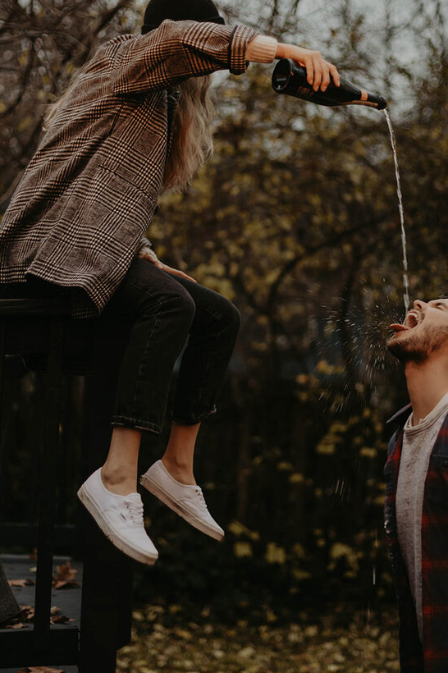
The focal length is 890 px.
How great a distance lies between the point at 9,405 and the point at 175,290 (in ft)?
18.6

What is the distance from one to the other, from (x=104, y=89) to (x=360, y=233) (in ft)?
19.3

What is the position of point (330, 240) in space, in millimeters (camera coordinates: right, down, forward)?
(1001, -901, 8332)

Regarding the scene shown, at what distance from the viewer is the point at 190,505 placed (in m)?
2.85

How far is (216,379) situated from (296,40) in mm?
4871

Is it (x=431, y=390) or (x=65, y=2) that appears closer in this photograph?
(x=431, y=390)

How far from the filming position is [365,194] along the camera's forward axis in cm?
802

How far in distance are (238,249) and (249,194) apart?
0.55m

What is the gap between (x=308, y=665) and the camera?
22.4 ft

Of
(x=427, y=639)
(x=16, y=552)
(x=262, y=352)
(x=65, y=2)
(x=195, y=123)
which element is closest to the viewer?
(x=427, y=639)

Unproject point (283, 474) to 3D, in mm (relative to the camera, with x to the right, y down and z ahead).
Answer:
(545, 1258, 8198)

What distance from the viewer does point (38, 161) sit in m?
2.77

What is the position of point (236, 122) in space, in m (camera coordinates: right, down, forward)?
(0.11, -1.93, 7.94)

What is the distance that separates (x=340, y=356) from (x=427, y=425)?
4950mm

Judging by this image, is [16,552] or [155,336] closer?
[155,336]

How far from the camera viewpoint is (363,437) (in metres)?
7.92

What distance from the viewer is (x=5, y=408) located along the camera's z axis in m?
7.55

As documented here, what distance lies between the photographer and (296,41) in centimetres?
704

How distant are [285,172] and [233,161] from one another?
0.51m

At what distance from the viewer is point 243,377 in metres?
8.45

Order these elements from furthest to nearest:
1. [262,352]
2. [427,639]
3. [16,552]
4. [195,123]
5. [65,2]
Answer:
1. [262,352]
2. [16,552]
3. [65,2]
4. [195,123]
5. [427,639]

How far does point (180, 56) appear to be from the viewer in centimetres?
250
